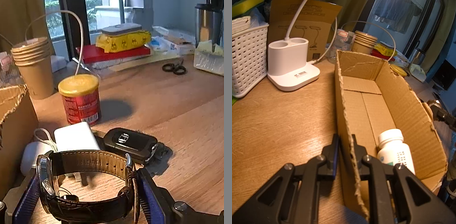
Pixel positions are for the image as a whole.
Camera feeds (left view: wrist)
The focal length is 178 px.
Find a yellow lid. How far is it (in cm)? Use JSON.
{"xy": [78, 85], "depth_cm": 24.0}
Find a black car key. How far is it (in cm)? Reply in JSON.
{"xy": [130, 142], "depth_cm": 20.0}
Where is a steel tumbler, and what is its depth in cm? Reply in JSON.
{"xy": [207, 22], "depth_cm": 36.0}
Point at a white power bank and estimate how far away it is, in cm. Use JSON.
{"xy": [75, 137], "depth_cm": 20.9}
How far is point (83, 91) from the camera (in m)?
0.23
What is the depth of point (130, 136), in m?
0.21
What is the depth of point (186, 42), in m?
0.43
